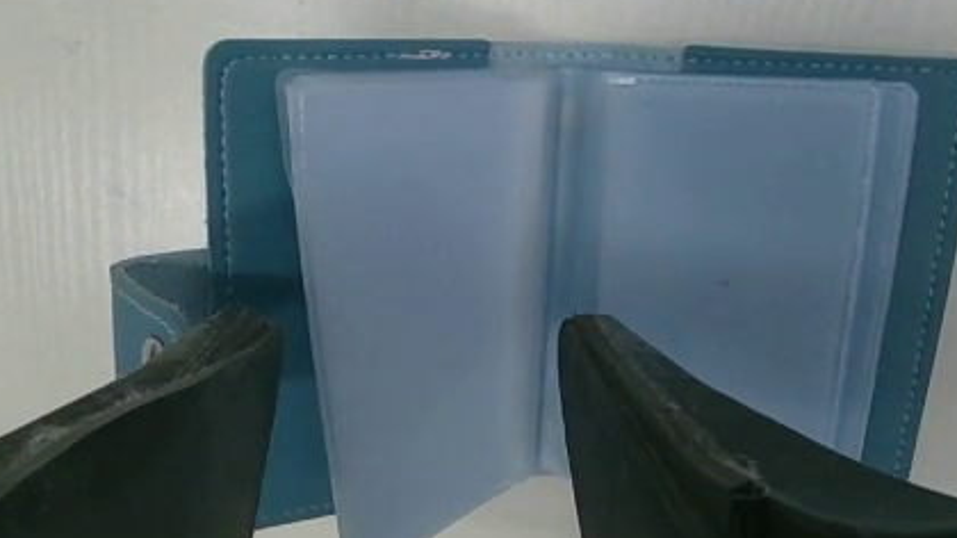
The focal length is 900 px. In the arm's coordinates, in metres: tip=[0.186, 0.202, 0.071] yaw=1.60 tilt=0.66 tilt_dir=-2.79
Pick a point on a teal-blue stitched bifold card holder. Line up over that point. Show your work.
Teal-blue stitched bifold card holder: pixel (424, 201)
Where the gripper would land: (460, 267)
Gap right in the picture ≈ -0.006 m
Gap up in the picture ≈ 0.014 m
Picture right, in the arm's axes = (cos(yaw), sin(yaw)) = (cos(1.60), sin(1.60)) = (-0.029, 1.000)
Picture up, in the arm's axes = (-sin(yaw), cos(yaw)) = (-1.000, -0.029)
Move = gap right · picture right + gap up · picture up = -0.006 · (-0.029, 1.000) + 0.014 · (-1.000, -0.029) = (-0.014, -0.006) m
Goal = tip + move = (0.186, 0.202) + (-0.014, -0.006) = (0.172, 0.196) m
Distance to move = √((-0.014)² + (-0.006)²) = 0.015 m
Lined up to begin with (within 0.02 m)? 0.015 < 0.02, so yes
